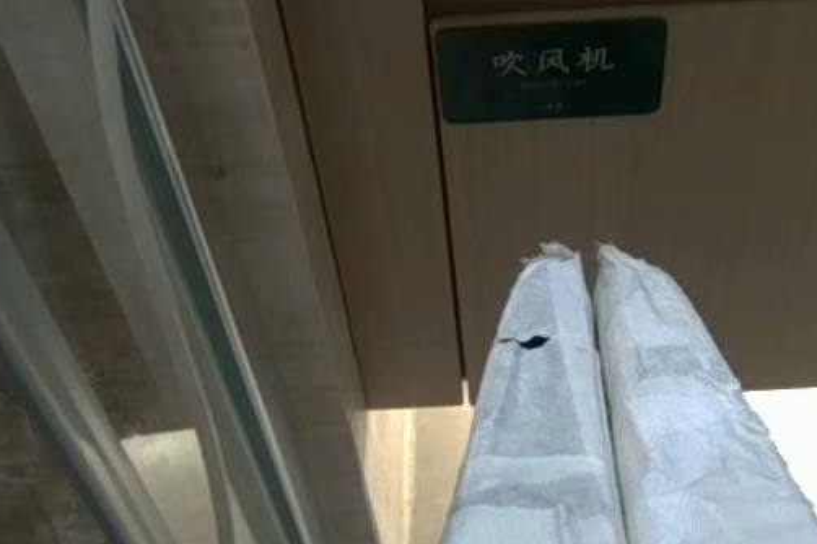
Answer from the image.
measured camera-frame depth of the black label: 46.2 centimetres
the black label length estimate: 10.0 centimetres
